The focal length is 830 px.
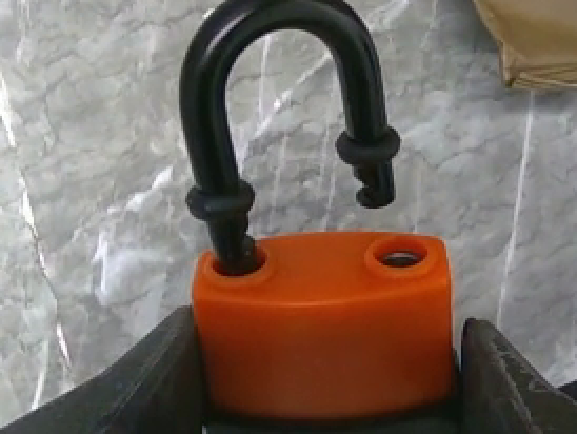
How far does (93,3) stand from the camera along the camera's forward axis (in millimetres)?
264

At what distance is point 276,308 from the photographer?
131mm

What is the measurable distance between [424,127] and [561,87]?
5.9cm

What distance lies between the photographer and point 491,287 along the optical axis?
303 millimetres

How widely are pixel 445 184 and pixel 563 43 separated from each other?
0.219ft

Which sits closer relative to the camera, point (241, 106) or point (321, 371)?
point (321, 371)

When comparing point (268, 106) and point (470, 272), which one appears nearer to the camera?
point (268, 106)

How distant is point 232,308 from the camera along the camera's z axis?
133 millimetres

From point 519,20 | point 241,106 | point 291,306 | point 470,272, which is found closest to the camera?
point 291,306

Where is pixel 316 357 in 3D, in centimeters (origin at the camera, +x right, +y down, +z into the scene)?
(0.5, 2.3, 13.3)

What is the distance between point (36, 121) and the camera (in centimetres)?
25.8

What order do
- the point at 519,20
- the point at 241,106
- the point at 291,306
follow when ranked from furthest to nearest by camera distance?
the point at 241,106
the point at 519,20
the point at 291,306

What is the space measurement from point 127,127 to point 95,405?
175mm

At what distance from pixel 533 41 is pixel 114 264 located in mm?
148

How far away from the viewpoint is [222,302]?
5.27 inches

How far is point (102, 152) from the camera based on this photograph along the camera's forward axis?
0.865 ft

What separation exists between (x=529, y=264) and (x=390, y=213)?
61 millimetres

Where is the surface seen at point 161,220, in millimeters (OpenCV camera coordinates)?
(-40, 1, 268)

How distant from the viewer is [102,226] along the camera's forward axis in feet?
0.863

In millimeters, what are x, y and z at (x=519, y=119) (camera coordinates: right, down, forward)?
(88, -37, 308)

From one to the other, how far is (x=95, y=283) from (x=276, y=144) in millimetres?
74

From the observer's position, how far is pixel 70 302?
0.260 meters
